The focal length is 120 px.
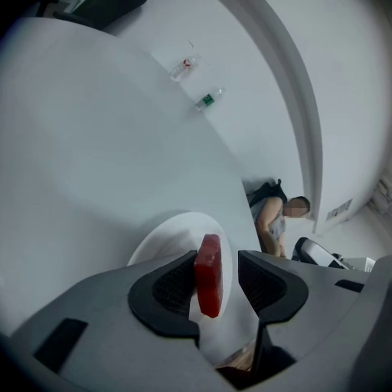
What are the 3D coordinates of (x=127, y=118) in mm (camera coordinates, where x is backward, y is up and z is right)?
(-147, 114, -107)

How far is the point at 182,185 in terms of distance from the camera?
0.184m

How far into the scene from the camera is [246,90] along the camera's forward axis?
0.555 metres

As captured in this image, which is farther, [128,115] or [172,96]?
[172,96]

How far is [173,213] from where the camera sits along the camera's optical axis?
0.144m

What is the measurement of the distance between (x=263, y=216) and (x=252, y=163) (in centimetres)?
48.4

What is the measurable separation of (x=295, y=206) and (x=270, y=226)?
316mm

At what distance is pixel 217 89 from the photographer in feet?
1.864

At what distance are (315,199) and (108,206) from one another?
1.992m

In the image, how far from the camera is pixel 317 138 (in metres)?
0.555

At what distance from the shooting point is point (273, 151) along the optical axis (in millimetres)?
826

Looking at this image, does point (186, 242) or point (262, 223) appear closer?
point (186, 242)

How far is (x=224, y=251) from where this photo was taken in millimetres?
167

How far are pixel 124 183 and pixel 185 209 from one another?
0.281 feet

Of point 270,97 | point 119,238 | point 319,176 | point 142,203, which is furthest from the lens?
point 319,176

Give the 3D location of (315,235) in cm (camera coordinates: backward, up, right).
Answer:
(-163.5, -89.9, 256.6)

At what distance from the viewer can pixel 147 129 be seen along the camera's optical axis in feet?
0.571
